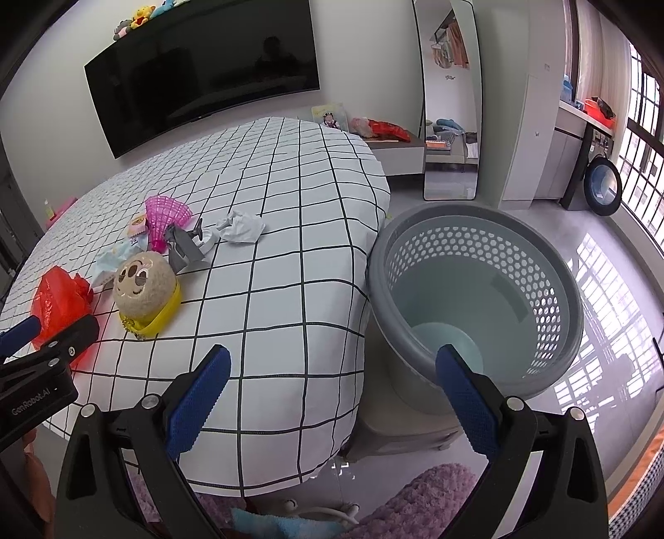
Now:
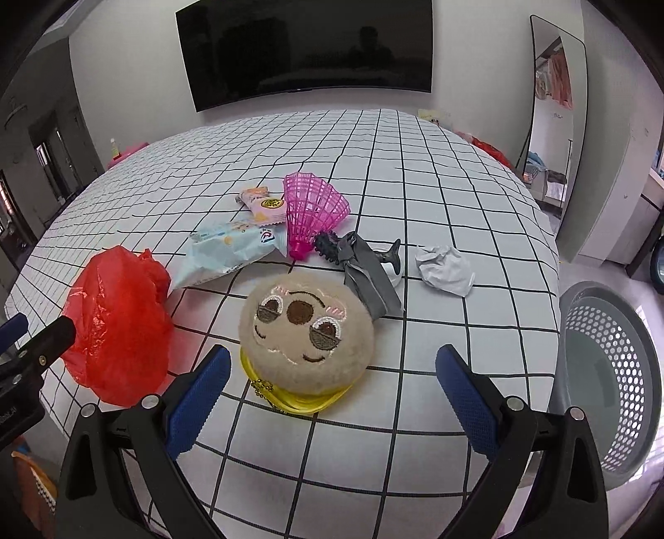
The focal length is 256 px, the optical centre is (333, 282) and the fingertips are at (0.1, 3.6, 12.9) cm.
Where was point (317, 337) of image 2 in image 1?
[138, 280]
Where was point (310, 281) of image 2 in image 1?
[141, 255]
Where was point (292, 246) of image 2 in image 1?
[153, 245]
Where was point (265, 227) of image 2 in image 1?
[133, 236]
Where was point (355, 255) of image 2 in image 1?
[174, 236]
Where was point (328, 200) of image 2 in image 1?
[171, 209]
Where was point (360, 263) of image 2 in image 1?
[176, 240]
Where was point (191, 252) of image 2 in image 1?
[97, 264]
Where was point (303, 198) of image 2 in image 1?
[154, 212]
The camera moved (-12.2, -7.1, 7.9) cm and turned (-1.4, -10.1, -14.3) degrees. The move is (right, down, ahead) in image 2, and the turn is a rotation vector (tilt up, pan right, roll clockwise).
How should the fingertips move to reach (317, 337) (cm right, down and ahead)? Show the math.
In image 1: (138, 280)
Lens distortion: too large to triangulate
Depth ≈ 12.1 cm
Right of the camera = (x − centre x) × depth / focal length = (317 − 333) × 12.1 / 256 = -0.8 cm
Down from the camera = (y − centre y) × depth / focal length = (337 − 282) × 12.1 / 256 = 2.6 cm
Offset = (right, down, depth) − fingertips = (-0.8, 2.6, 12.1) − (0.1, 3.6, 12.9) = (-0.9, -1.0, -0.8) cm
Between the fingers? maybe
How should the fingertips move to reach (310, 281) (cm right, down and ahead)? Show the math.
In image 1: (141, 255)
Lens distortion: too large to triangulate
Depth ≈ 13.8 cm
Right of the camera = (x − centre x) × depth / focal length = (310 − 333) × 13.8 / 256 = -1.2 cm
Down from the camera = (y − centre y) × depth / focal length = (281 − 282) × 13.8 / 256 = -0.1 cm
Offset = (right, down, depth) − fingertips = (-1.2, -0.1, 13.8) − (0.1, 3.6, 12.9) = (-1.3, -3.7, 0.9) cm
Between the fingers? no
